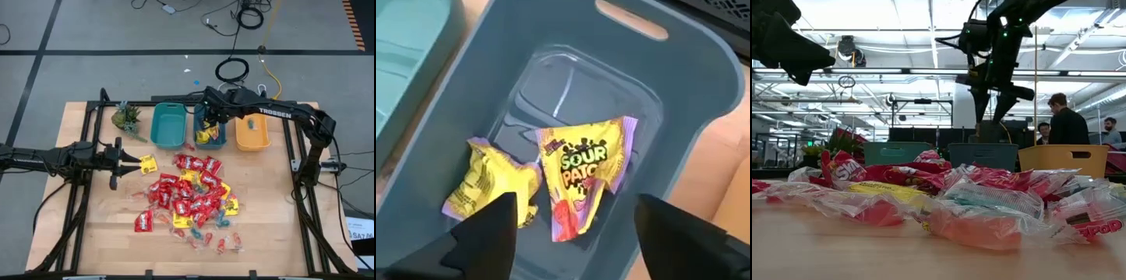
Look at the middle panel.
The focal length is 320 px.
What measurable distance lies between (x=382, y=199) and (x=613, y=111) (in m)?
0.164

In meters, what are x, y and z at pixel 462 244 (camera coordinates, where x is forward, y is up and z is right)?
(0.066, -0.022, -0.021)

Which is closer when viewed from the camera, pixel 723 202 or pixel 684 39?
pixel 684 39

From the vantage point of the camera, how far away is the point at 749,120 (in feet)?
0.804

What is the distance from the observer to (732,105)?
0.172m

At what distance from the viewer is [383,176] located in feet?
0.782

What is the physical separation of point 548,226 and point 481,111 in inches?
3.82

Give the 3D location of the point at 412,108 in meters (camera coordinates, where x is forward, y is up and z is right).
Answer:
(0.225, 0.023, -0.109)

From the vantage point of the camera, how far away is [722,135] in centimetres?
24.5

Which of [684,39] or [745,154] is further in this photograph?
[745,154]

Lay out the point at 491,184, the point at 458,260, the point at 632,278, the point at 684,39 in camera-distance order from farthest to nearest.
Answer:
the point at 632,278, the point at 491,184, the point at 684,39, the point at 458,260

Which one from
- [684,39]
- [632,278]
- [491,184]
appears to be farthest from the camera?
[632,278]

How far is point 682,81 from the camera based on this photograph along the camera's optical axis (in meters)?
0.204

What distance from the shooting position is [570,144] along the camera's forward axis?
0.228 meters

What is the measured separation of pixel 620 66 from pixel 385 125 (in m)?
0.166

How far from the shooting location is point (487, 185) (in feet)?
0.699

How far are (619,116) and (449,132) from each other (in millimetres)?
123

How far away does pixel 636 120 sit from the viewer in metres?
0.233

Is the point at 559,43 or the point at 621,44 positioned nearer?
the point at 621,44

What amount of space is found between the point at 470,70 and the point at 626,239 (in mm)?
141

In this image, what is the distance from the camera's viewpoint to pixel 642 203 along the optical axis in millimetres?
100

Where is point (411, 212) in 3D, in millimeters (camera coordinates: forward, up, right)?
(190, -45, -93)

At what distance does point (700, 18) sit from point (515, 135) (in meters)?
0.162
